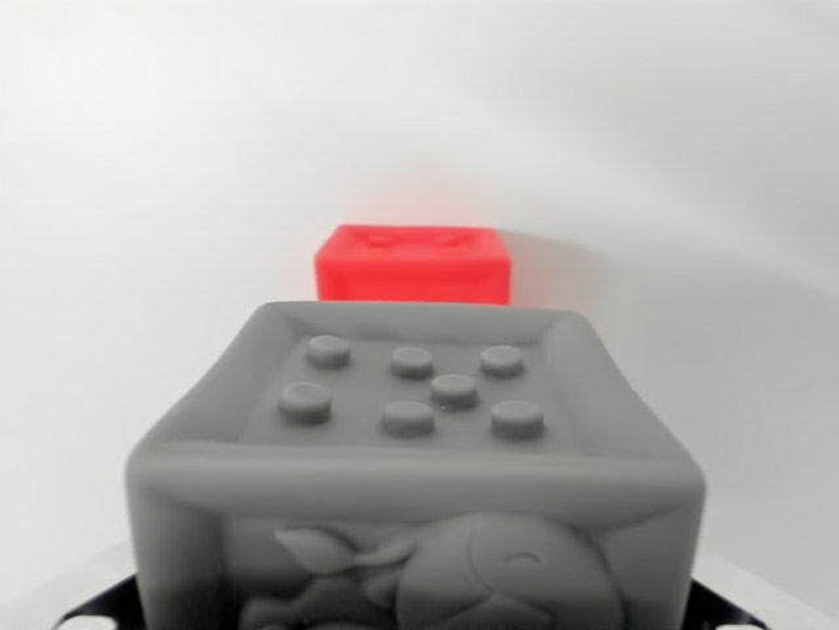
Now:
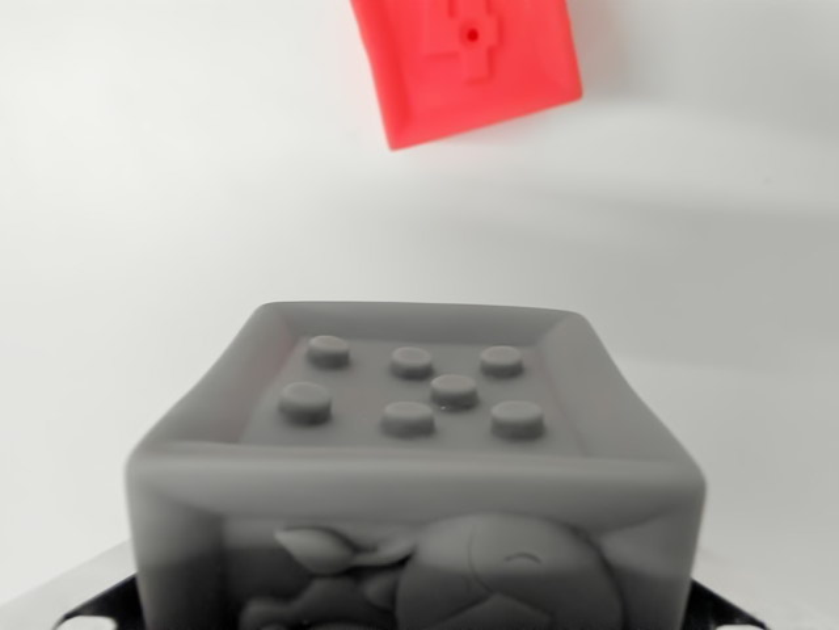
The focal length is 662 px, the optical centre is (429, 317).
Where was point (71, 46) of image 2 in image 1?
[54, 209]
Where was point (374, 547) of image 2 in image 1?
moved
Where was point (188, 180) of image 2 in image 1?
[136, 351]
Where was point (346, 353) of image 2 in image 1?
moved
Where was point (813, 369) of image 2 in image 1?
out of view
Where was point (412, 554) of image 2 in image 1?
moved
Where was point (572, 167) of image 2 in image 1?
hidden
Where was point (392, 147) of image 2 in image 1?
hidden
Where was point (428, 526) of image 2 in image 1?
moved
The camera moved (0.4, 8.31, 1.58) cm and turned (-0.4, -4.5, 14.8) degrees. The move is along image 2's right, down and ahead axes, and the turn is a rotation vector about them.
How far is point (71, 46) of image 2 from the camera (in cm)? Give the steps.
In image 1: (54, 209)
Lens distortion: small
Corrected for the turn = (54, 209) rotated by (0.4, 4.5, -14.8) degrees = (104, 298)
Shift in y = 298 - 46 = 252 px
Pixels from centre = 298 - 317 = -19 px
Depth = (focal length * move down - pixels from centre * move ahead) / shift = (662 * 8.31 - (-19) * 1.58) / 252 = (5501.22 - (-30.02)) / 252 = 5531.24 / 252 = 21.9 cm
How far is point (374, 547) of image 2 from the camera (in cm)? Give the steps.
In image 1: it moved, so can't triangulate
Depth by eye: about 6.9 cm
